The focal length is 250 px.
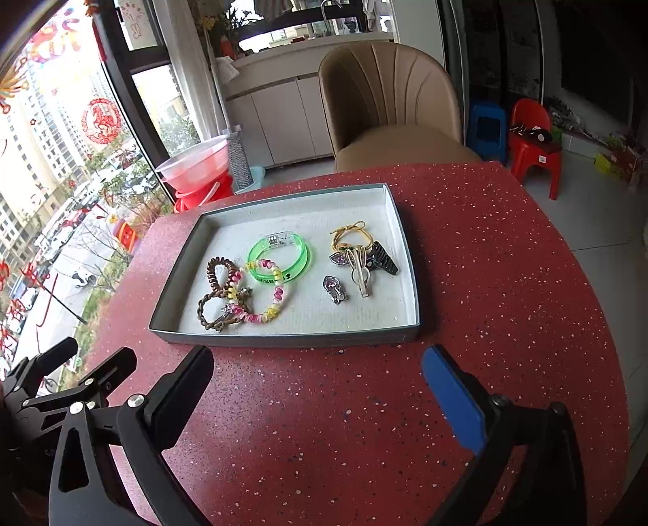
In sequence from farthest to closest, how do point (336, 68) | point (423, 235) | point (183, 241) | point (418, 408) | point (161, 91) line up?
1. point (161, 91)
2. point (336, 68)
3. point (183, 241)
4. point (423, 235)
5. point (418, 408)

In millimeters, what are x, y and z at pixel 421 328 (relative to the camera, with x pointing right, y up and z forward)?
(99, -50, 217)

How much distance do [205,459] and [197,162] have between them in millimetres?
1027

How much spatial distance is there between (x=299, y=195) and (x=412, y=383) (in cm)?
27.4

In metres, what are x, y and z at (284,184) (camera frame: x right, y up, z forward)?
(-0.060, 0.170, 0.436)

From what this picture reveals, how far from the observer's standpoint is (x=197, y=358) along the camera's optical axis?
9.3cm

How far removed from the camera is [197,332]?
0.870 ft

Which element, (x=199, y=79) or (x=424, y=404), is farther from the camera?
(x=199, y=79)

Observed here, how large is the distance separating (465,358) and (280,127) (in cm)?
158.7

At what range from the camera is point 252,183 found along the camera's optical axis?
1439 millimetres

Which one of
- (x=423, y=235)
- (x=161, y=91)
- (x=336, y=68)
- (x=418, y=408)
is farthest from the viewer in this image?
(x=161, y=91)

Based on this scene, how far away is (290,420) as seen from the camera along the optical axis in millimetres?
190

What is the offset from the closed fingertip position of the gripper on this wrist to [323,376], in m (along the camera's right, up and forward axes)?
(0.004, -0.053, 0.081)

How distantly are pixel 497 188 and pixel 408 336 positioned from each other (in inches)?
12.88

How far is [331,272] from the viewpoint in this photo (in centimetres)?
27.7

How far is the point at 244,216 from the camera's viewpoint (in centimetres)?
36.6

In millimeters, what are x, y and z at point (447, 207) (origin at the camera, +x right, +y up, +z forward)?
(187, 99, 312)

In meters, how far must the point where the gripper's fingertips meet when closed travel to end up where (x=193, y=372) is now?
0.067

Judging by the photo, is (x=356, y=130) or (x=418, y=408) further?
(x=356, y=130)

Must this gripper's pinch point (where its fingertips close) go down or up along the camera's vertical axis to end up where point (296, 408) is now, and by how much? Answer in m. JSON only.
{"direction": "down", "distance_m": 0.079}

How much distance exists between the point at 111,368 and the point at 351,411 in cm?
18.4

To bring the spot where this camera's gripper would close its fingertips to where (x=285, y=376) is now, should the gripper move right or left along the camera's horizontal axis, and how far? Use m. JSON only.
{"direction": "left", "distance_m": 0.031}

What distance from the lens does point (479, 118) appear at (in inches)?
43.01

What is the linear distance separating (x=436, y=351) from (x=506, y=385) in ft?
0.495

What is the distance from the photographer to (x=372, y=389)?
0.636 ft

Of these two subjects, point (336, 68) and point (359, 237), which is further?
point (336, 68)

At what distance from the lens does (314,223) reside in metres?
0.337
